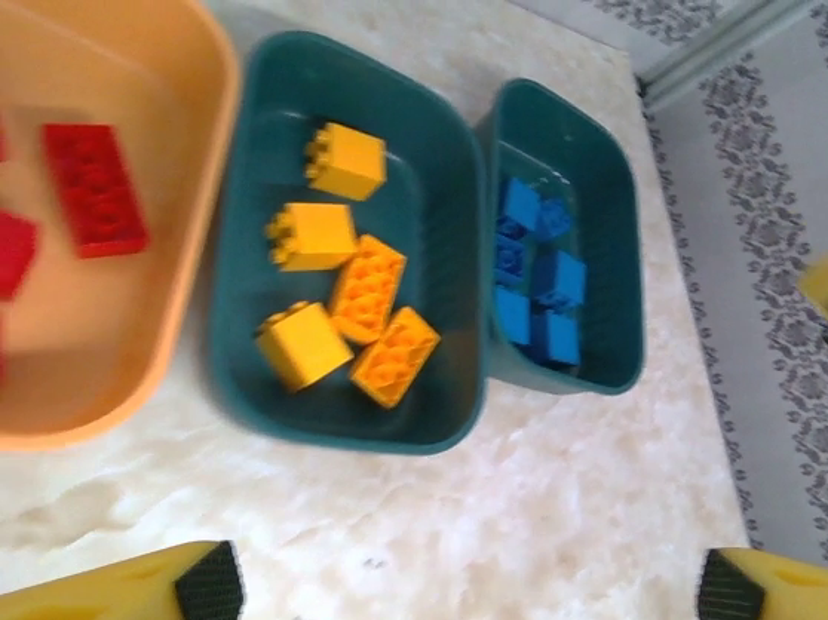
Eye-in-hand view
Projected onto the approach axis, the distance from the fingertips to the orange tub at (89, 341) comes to twenty centimetres.
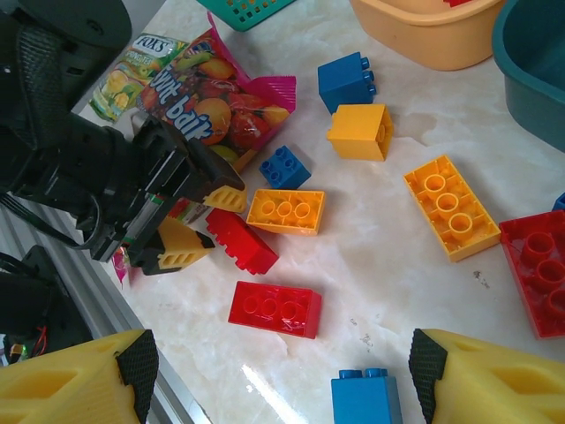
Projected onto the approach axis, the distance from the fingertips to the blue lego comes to six centimetres.
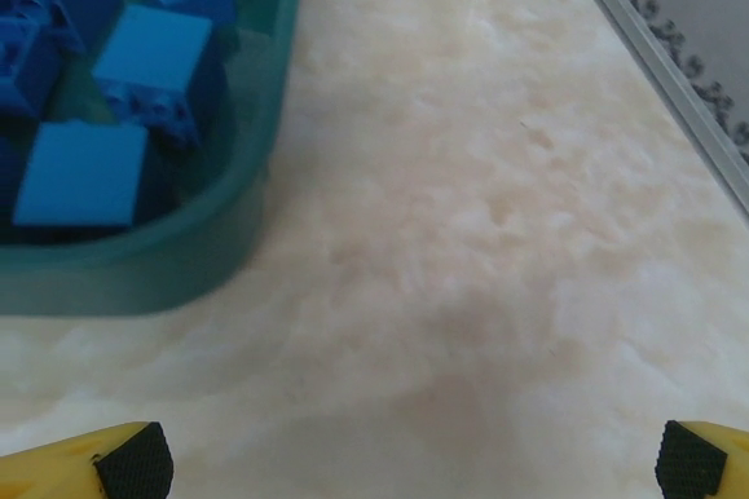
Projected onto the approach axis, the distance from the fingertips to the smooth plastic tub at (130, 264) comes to four centimetres.
